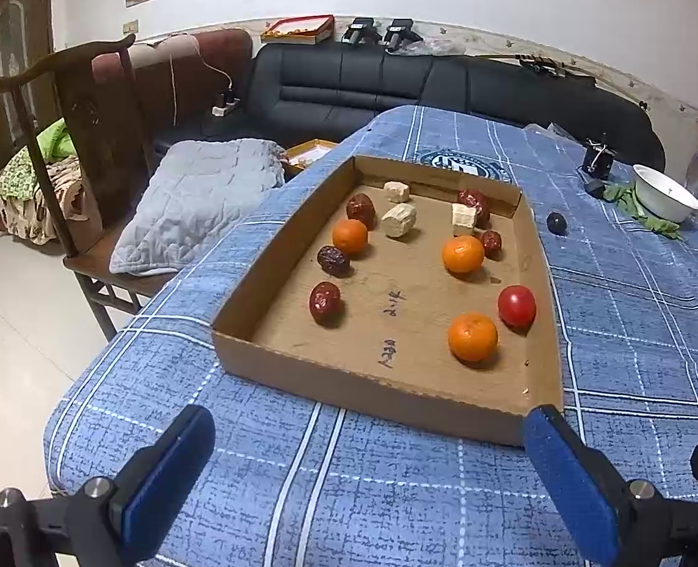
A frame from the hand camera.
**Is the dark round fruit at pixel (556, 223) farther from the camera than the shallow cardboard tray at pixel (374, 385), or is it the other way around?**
the dark round fruit

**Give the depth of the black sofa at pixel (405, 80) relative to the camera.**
1.295 metres

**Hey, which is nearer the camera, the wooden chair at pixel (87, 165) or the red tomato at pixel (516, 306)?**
the red tomato

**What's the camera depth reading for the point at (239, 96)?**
1.519 metres

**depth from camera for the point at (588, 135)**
1.159 metres

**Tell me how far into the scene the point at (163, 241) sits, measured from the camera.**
0.683 metres

